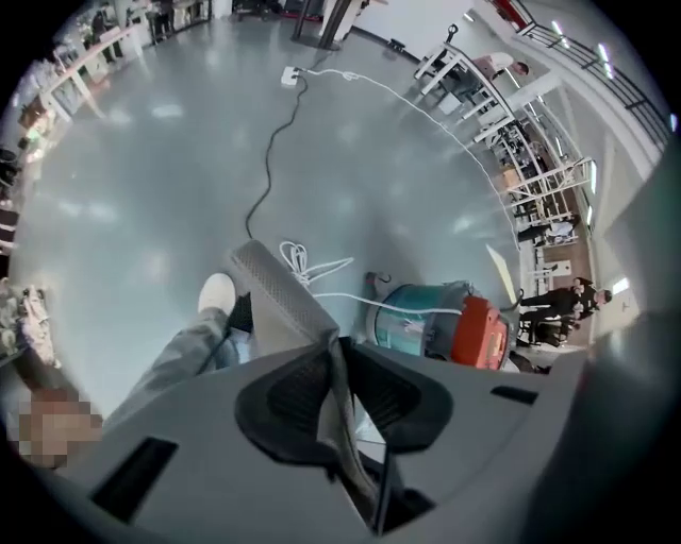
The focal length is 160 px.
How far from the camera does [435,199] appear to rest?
896mm

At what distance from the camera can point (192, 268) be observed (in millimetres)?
397

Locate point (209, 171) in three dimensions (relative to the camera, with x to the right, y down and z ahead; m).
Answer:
(-0.473, -0.359, 0.434)

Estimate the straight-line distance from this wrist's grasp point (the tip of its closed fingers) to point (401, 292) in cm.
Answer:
47.3

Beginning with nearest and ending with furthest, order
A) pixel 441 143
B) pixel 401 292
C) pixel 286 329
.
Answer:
pixel 286 329 → pixel 401 292 → pixel 441 143

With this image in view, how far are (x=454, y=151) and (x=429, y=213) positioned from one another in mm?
1146

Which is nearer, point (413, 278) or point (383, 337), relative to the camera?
point (383, 337)

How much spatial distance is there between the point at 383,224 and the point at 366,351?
2.239 feet

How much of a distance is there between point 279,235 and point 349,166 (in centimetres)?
46.8

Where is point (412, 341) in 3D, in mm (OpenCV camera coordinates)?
(188, 185, 375)

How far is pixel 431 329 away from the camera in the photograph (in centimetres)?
32.8

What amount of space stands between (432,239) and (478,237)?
711 millimetres

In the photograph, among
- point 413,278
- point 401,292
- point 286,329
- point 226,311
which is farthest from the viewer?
point 413,278

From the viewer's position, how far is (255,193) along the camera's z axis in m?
0.495

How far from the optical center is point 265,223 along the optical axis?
49.9 cm

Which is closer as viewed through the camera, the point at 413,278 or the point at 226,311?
the point at 226,311

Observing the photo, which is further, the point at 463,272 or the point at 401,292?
the point at 463,272

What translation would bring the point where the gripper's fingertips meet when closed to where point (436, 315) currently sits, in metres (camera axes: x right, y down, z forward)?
(0.217, 0.051, 0.222)

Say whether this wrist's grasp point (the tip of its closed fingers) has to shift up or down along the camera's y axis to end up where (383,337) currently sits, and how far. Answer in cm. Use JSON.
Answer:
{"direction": "down", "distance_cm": 16.7}

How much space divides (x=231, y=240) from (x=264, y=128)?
0.539m

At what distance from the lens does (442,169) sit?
1.007 metres

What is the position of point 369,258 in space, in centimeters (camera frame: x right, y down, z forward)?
(12.2, -4.7, 63.9)

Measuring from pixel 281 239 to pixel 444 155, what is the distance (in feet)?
5.002

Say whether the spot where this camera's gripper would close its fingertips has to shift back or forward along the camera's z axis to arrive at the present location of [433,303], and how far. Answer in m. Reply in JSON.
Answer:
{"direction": "forward", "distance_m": 0.266}

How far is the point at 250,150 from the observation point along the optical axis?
49.8 centimetres

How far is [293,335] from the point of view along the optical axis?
10.4 centimetres

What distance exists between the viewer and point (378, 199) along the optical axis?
2.305 feet
